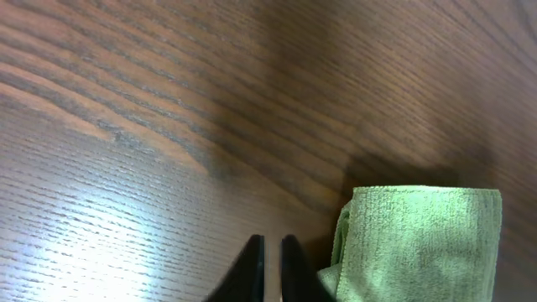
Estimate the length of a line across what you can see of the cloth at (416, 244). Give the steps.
Physical size ~ 12.7 cm
Endpoints: (334, 244), (497, 244)
Apparent size = 497 - 334 = 163 px
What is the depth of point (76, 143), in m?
0.157
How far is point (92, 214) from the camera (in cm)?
16.1
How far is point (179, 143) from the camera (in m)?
0.173
